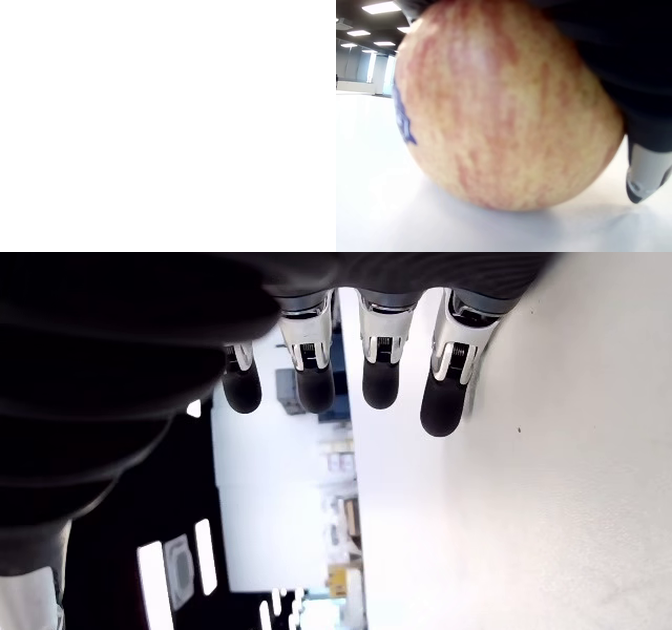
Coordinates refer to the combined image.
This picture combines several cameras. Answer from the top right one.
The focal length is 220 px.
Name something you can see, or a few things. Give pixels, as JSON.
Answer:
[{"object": "red-and-yellow apple", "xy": [504, 105]}]

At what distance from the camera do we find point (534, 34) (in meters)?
0.06
